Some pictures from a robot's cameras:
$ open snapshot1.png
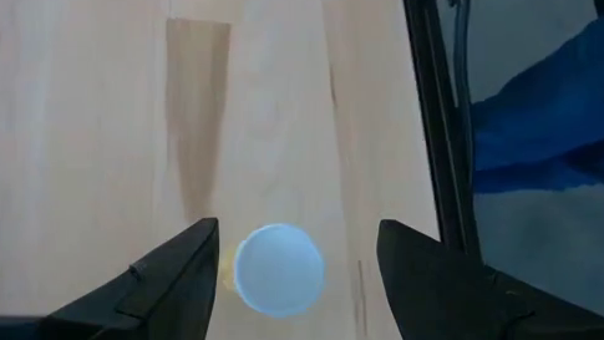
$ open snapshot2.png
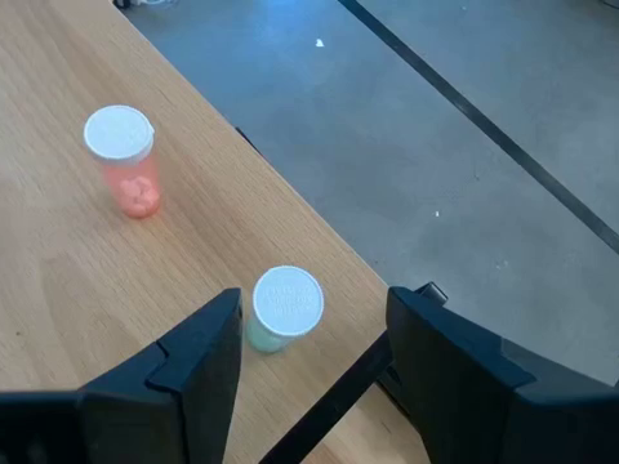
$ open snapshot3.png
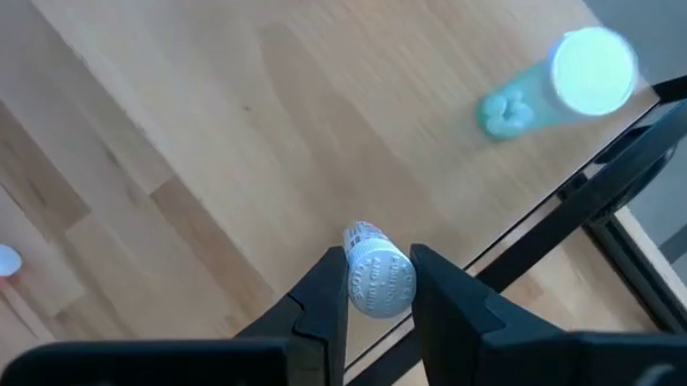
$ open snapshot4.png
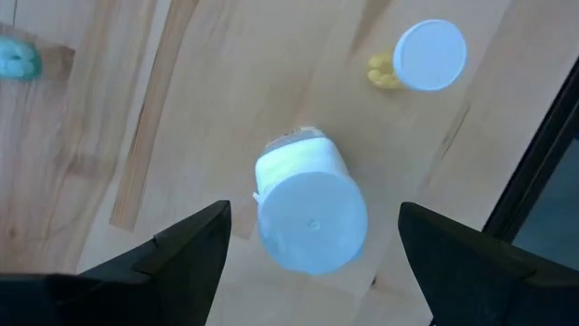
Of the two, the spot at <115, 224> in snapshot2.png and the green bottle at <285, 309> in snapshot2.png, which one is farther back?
spot at <115, 224> in snapshot2.png

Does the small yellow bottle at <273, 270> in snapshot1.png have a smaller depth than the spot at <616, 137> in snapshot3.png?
yes

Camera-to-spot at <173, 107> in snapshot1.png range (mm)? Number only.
180

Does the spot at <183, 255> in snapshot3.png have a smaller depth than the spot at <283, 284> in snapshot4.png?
no

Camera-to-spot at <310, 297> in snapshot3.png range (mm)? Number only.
73

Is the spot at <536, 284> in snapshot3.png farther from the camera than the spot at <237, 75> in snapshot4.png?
yes

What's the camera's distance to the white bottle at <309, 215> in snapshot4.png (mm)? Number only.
97

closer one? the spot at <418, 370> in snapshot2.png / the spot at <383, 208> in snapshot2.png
spot at <418, 370> in snapshot2.png

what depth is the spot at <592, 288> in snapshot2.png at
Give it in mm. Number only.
1516

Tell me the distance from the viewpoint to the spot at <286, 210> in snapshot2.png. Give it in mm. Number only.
236

